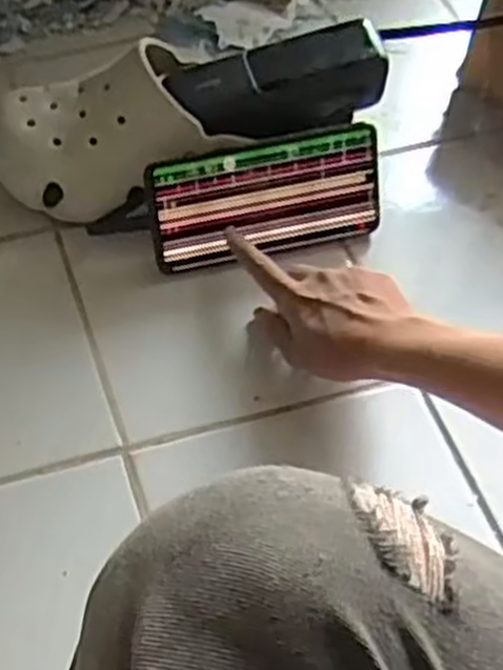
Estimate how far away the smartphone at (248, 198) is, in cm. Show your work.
Edges: (150, 222), (379, 176)
Actual size across the view: about 16.6 cm
Size in pixels = sqrt((379 - 150)^2 + (222 - 176)^2) = 234 px
Focal length: about 830 px
Distance from the camera = focal length * actual size / size in pixels = 830 * 16.6 / 234 = 58.9 cm
